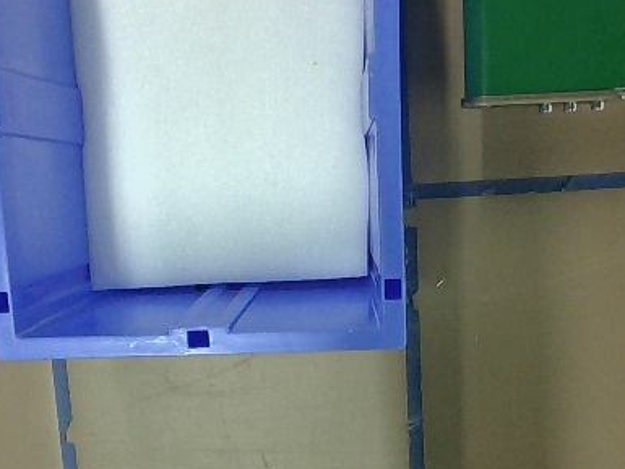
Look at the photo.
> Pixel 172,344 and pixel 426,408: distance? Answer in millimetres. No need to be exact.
approx 211 mm
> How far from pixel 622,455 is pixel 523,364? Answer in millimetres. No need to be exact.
Just about 95 mm.
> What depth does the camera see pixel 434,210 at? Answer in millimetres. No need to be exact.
It's about 489 mm away.
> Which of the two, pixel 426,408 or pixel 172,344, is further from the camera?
I think pixel 426,408.
